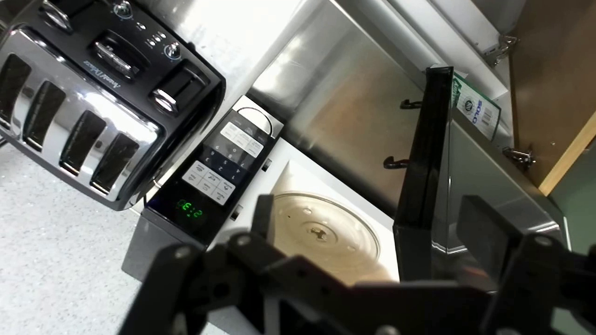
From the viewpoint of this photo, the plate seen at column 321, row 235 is 0.683 metres away.
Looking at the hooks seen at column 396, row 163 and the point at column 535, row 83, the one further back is the point at column 535, row 83.
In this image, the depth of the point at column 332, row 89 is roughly 0.524 metres.
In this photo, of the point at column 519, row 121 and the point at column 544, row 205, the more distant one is the point at column 519, row 121.
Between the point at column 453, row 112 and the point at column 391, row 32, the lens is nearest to the point at column 453, row 112.
